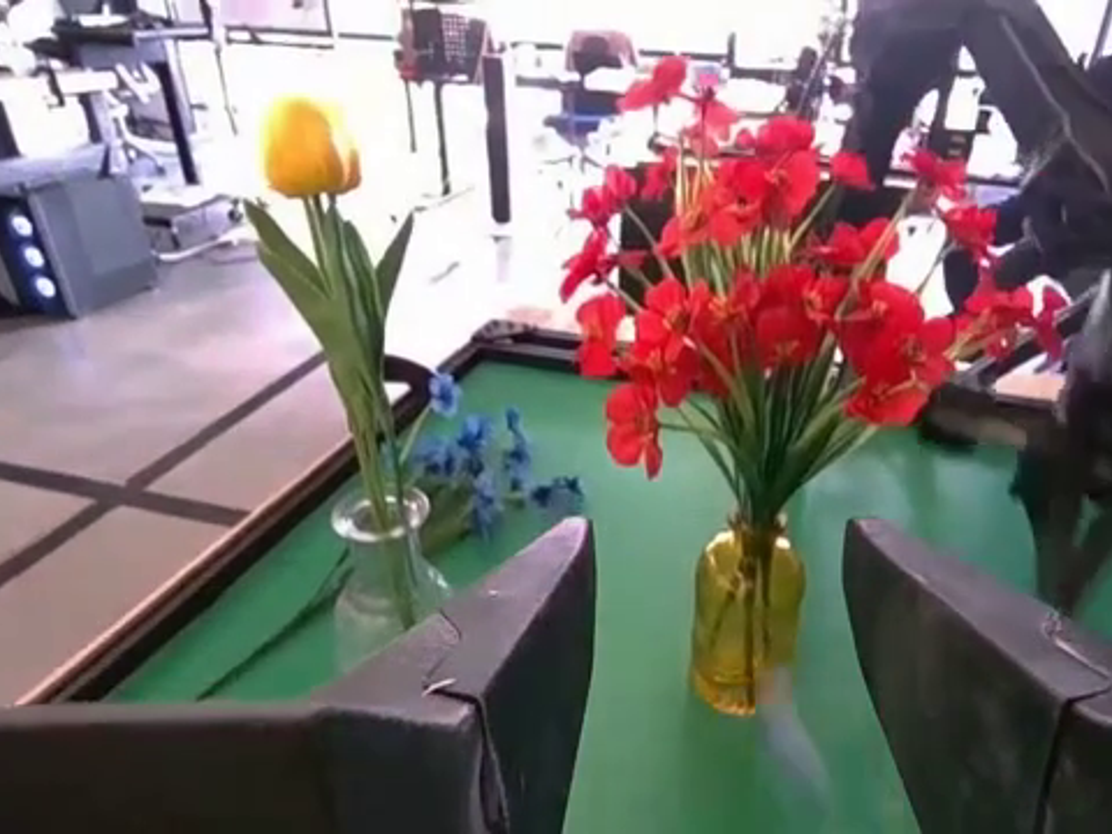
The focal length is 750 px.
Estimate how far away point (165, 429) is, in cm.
227.3
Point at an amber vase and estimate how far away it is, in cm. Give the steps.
Location: (749, 571)
Opposite edges: (696, 615), (797, 620)
Size in the image = sqrt((797 - 696)^2 + (620 - 615)^2) = 101 px
True size: about 6.0 cm
Distance = focal length * true size / size in the image = 750 * 6.0 / 101 = 44.6 cm
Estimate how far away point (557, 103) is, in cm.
378.0
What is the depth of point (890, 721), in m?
0.090
